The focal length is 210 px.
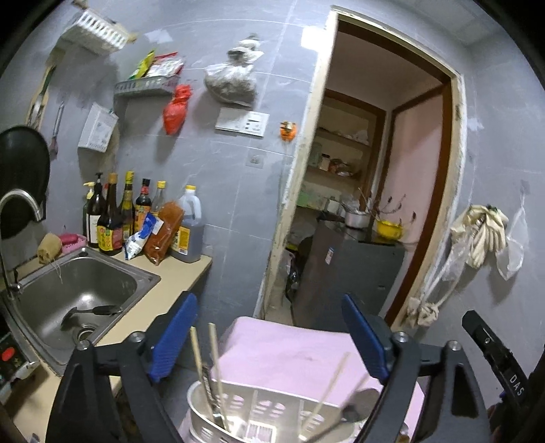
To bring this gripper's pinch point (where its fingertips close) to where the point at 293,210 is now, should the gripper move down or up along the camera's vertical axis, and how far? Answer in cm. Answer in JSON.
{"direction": "up", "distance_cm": 13.1}

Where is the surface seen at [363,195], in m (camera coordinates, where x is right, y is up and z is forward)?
(0.924, 0.415, 1.873)

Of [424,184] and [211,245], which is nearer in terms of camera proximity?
[211,245]

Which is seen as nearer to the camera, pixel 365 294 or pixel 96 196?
pixel 96 196

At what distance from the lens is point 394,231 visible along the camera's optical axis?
1.207 m

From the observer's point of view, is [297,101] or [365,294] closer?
[297,101]

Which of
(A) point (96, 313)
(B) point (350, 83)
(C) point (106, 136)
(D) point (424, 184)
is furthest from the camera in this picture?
(B) point (350, 83)

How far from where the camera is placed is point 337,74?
1.522 metres

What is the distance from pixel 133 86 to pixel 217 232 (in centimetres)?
67.2

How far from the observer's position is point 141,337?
0.228 feet

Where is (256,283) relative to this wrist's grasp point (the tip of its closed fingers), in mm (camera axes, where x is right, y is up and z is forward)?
(-50, -141, 670)

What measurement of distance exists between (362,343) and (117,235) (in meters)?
0.731

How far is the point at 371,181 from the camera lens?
181.3 cm

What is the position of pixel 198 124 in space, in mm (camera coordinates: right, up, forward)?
(-252, 405, 644)

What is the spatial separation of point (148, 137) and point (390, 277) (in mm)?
1531

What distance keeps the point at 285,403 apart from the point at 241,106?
30.94 inches

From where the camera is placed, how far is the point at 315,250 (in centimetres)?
149.3

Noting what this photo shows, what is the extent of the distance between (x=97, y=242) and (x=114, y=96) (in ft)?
1.896

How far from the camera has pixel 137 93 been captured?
0.549 meters

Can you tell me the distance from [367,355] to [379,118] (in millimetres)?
2266

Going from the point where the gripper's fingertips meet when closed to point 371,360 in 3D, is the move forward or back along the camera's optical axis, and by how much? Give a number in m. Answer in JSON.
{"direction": "back", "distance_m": 0.058}

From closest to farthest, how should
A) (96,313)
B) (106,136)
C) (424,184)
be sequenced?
(96,313), (106,136), (424,184)

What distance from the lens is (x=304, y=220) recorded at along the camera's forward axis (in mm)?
2018

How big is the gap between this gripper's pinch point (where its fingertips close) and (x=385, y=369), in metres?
0.085

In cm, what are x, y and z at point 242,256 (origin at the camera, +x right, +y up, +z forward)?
(-9.8, -6.9, 77.2)

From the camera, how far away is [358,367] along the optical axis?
389 mm

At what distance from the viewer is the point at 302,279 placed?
167.4 cm
